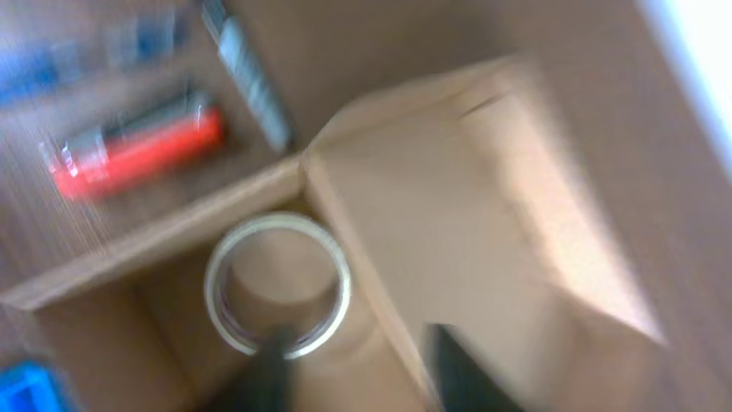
Measured from the camera, point (132,169) is 0.244 meters away.
The distance from the camera to point (284,187) is 0.217 meters.
Relative to the camera, point (144,307) sits at a depth of 0.252 meters.
Comparing point (485,128) with point (353,85), the nearer to the camera is point (485,128).
